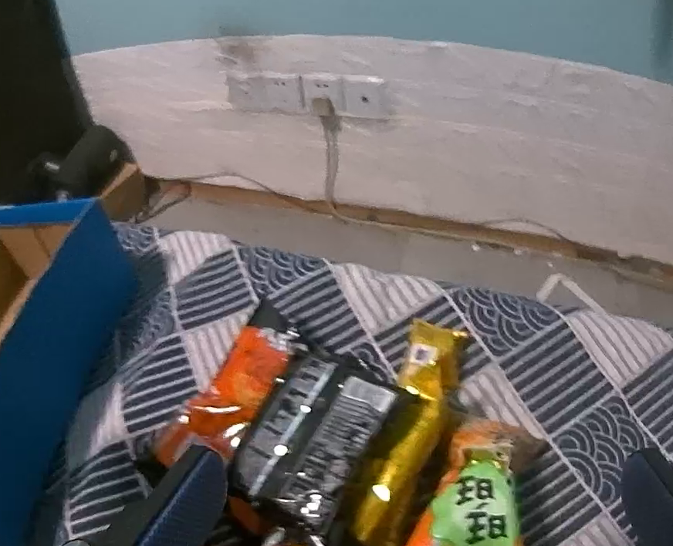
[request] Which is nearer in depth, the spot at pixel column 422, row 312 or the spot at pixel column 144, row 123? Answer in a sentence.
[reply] In the depth comparison of the spot at pixel column 422, row 312 and the spot at pixel column 144, row 123, the closer one is the spot at pixel column 422, row 312.
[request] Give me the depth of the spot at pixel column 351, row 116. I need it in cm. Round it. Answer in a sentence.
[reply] The depth at the spot at pixel column 351, row 116 is 88 centimeters.
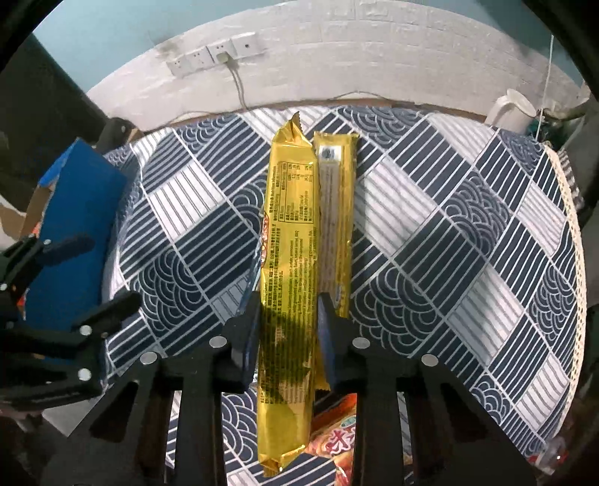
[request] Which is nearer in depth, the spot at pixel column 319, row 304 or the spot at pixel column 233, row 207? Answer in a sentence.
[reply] In the depth comparison of the spot at pixel column 319, row 304 and the spot at pixel column 233, row 207, the closer one is the spot at pixel column 319, row 304.
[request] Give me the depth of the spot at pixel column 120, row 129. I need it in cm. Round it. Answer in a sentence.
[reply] The depth at the spot at pixel column 120, row 129 is 75 centimeters.
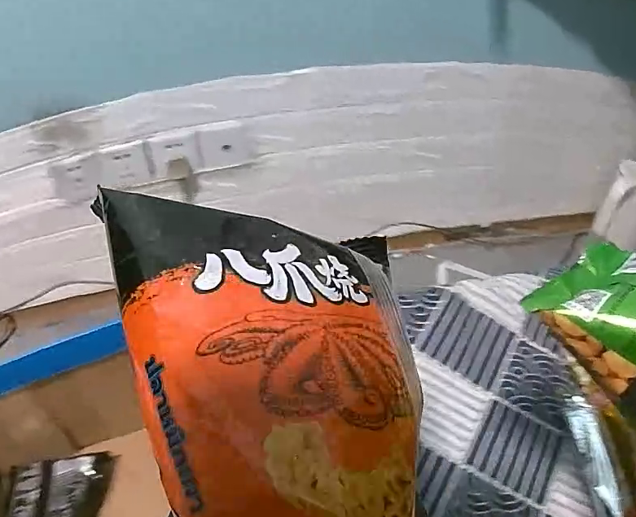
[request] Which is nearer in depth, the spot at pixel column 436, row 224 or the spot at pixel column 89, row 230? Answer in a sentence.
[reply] In the depth comparison of the spot at pixel column 436, row 224 and the spot at pixel column 89, row 230, the closer one is the spot at pixel column 89, row 230.
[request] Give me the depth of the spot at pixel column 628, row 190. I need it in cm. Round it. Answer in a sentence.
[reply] The depth at the spot at pixel column 628, row 190 is 89 centimeters.
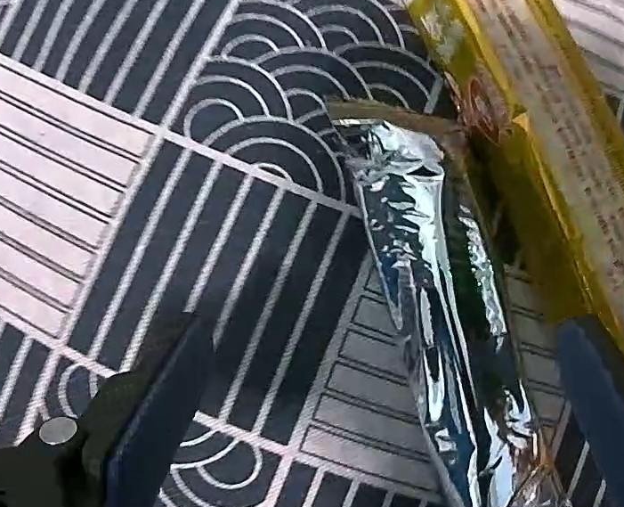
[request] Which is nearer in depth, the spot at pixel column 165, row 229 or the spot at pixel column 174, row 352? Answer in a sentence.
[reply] In the depth comparison of the spot at pixel column 165, row 229 and the spot at pixel column 174, row 352, the closer one is the spot at pixel column 174, row 352.
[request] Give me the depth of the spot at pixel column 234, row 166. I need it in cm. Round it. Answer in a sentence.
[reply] The depth at the spot at pixel column 234, row 166 is 16 centimeters.
